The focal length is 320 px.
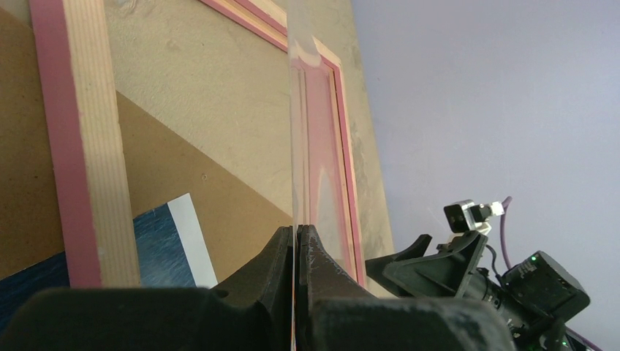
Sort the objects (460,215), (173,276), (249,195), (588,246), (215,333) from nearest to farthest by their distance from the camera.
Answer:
1. (215,333)
2. (173,276)
3. (249,195)
4. (460,215)
5. (588,246)

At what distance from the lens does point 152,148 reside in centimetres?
16.0

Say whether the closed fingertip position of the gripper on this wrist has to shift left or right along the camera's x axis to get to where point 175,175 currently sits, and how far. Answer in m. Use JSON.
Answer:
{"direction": "left", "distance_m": 0.069}

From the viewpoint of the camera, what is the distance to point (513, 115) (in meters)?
0.560

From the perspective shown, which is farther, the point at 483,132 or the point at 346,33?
the point at 483,132

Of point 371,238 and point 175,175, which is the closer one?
point 175,175

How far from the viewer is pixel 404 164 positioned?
66.1 centimetres

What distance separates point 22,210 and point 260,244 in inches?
5.83

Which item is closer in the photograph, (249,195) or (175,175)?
(175,175)

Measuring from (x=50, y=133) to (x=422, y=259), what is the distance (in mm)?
343

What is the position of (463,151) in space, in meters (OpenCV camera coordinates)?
(0.290, -0.054, 0.609)

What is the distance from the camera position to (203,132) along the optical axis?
19.8 cm

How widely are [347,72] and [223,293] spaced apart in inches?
19.08

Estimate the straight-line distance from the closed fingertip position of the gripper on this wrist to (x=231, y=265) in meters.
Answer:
0.081

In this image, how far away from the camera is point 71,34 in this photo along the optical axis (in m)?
0.118

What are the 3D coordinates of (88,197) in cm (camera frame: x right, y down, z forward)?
(-8.6, 0.7, 11.8)

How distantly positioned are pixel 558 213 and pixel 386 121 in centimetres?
36.4

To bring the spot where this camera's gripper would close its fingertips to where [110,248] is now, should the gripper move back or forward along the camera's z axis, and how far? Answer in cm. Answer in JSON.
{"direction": "back", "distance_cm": 2.6}

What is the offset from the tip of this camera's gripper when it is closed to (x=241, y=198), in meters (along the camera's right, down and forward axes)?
(-0.044, -0.011, 0.074)

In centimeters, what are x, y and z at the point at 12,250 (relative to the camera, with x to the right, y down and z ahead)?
(-10.4, 2.5, 10.7)

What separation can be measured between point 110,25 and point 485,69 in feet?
1.914

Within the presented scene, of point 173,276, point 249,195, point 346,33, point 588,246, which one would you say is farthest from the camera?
point 588,246

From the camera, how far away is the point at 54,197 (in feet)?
0.392

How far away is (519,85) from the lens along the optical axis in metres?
0.543

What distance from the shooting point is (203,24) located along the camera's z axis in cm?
20.7

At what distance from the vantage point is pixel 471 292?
375 millimetres

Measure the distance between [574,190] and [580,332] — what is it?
0.986 ft
